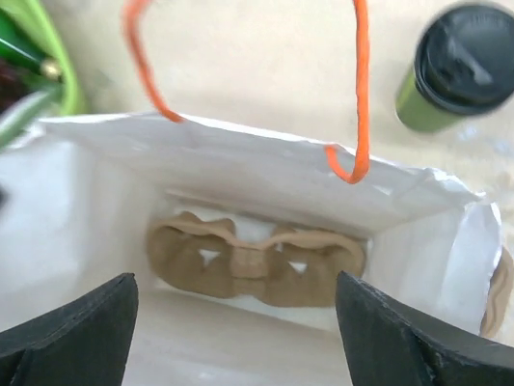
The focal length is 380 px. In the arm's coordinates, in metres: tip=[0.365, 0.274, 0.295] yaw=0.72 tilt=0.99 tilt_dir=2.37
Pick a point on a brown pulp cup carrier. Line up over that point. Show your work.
Brown pulp cup carrier: at (257, 270)
Going straight down, the gripper lands at: (267, 278)
Gap right in the image ~ -0.009 m
Gap up in the image ~ 0.008 m
Image right, in the arm's axes = (cos(yaw), sin(yaw)) = (cos(0.72), sin(0.72)) = (0.752, 0.659)
Image up, in the arm's axes = (-sin(yaw), cos(yaw)) = (-0.659, 0.752)
Move = gap right * image right + gap up * image up = -0.009 * (0.752, 0.659) + 0.008 * (-0.659, 0.752) = (-0.012, 0.000) m
Target = tip + move = (0.365, 0.274) + (-0.012, 0.000) = (0.353, 0.274) m
Distance to move = sqrt((-0.012)**2 + 0.000**2) = 0.012 m
Lined up before moving (within 0.02 m)? 0.012 < 0.02, so yes
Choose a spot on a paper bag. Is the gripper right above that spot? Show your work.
Paper bag: at (87, 181)
Going straight down, the gripper lands at: (267, 278)
Gap right in the image ~ -0.100 m
Gap up in the image ~ 0.059 m
Image right, in the arm's axes = (cos(yaw), sin(yaw)) = (cos(0.72), sin(0.72)) = (0.752, 0.659)
Image up, in the arm's axes = (-sin(yaw), cos(yaw)) = (-0.659, 0.752)
Move = gap right * image right + gap up * image up = -0.100 * (0.752, 0.659) + 0.059 * (-0.659, 0.752) = (-0.114, -0.022) m
Target = tip + move = (0.365, 0.274) + (-0.114, -0.022) = (0.251, 0.252) m
Distance to move = sqrt((-0.114)**2 + (-0.022)**2) = 0.116 m
Lined up (within 0.02 m)? 0.116 >= 0.02, so no
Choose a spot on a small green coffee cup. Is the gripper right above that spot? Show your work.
Small green coffee cup: at (470, 65)
Going straight down, the gripper lands at: (267, 278)
Gap right in the image ~ 0.169 m
Gap up in the image ~ 0.171 m
Image right, in the arm's axes = (cos(yaw), sin(yaw)) = (cos(0.72), sin(0.72)) = (0.752, 0.659)
Image up, in the arm's axes = (-sin(yaw), cos(yaw)) = (-0.659, 0.752)
Move = gap right * image right + gap up * image up = 0.169 * (0.752, 0.659) + 0.171 * (-0.659, 0.752) = (0.014, 0.240) m
Target = tip + move = (0.365, 0.274) + (0.014, 0.240) = (0.379, 0.514) m
Distance to move = sqrt(0.014**2 + 0.240**2) = 0.240 m
Lined up (within 0.02 m)? 0.240 >= 0.02, so no
